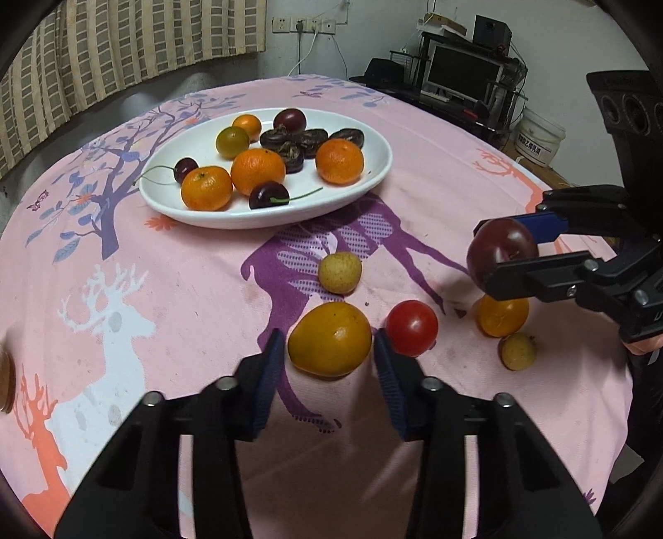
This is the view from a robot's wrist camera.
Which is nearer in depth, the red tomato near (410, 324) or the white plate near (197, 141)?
the red tomato

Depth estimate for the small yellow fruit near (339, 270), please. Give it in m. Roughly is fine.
~0.15 m

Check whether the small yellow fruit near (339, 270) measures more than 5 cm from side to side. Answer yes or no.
no

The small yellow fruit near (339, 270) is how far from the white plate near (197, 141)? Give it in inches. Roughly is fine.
~10 in

